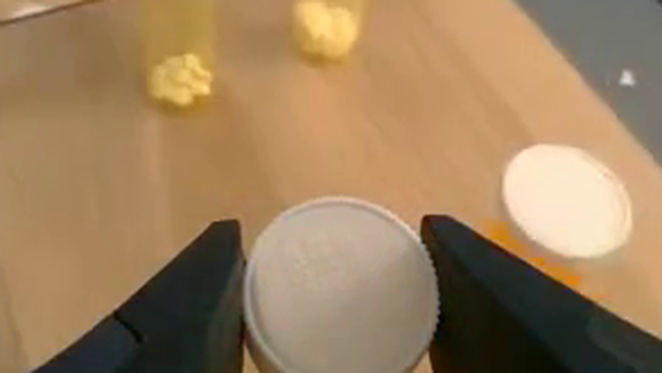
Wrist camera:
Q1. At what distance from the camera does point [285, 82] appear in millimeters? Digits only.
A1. 235

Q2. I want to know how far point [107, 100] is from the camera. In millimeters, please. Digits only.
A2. 222

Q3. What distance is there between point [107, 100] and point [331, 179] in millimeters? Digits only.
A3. 74

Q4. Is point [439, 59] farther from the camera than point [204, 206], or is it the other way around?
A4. point [439, 59]

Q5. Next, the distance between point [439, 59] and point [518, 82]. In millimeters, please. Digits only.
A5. 27

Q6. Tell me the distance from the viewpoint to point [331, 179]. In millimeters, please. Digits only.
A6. 218

